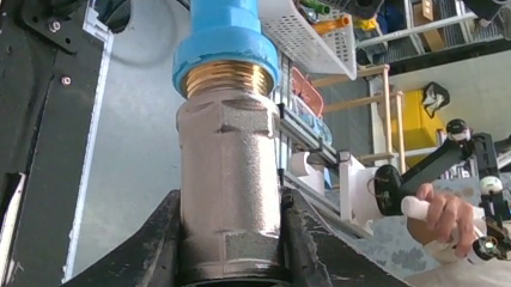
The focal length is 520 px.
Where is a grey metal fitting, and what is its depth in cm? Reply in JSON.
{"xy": [226, 118], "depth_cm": 12.2}
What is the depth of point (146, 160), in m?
0.598
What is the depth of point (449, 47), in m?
4.318
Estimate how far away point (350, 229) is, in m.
1.088
